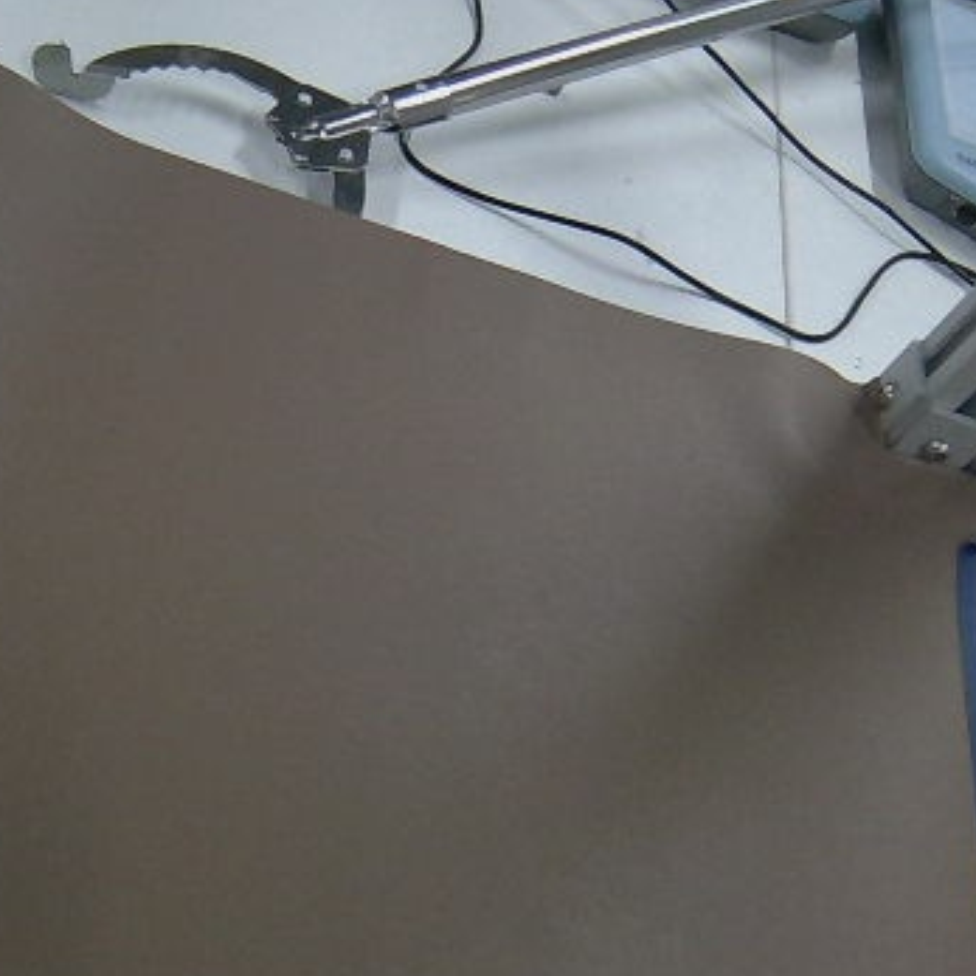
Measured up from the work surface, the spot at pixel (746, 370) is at 0.0 cm.
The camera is 28.8 cm above the work surface.
